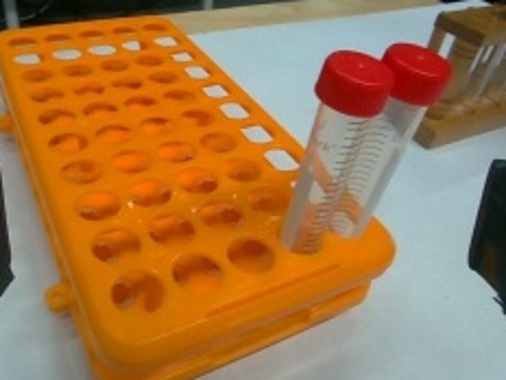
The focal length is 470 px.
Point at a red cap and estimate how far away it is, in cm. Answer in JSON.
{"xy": [356, 77], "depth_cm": 13.3}
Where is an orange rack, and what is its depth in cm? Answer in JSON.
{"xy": [164, 160], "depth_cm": 21.6}
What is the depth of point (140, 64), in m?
0.298
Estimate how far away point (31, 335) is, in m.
0.195
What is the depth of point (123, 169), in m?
0.216
